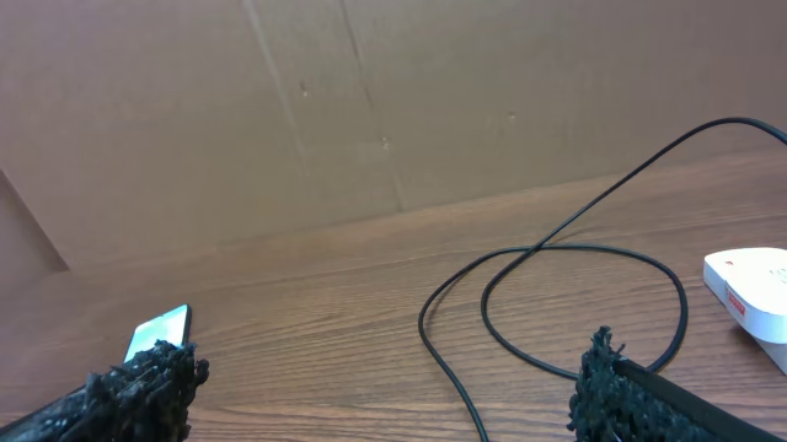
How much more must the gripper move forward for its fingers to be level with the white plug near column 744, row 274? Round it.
Around 18 cm forward.
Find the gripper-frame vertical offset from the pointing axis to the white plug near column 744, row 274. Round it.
You'd move 9 cm down.
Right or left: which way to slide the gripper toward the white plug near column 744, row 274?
Right, I think.
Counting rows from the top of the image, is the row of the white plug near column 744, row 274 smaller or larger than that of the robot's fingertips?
The row number is smaller for the white plug near column 744, row 274.
